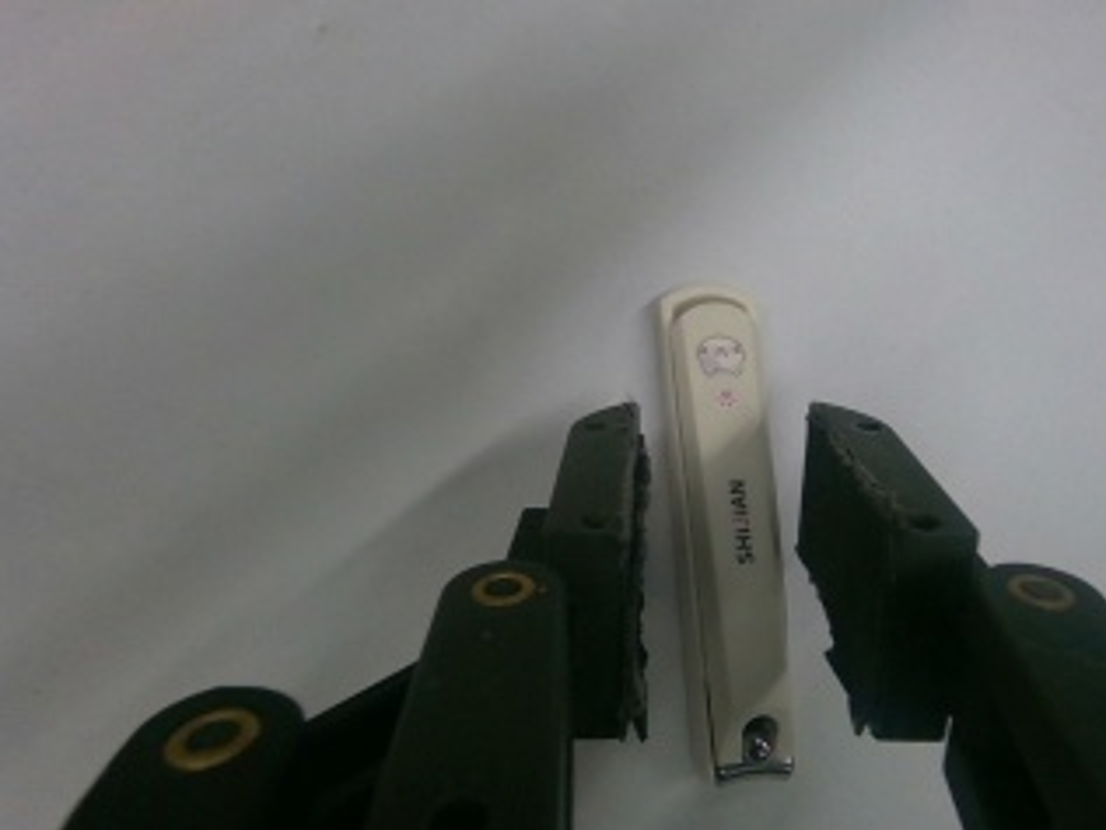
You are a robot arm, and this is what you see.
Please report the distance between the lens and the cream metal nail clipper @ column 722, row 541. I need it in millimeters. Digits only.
107

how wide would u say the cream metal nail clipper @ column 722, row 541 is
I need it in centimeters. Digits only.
1.4

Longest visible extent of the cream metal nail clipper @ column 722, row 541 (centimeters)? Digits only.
7.3

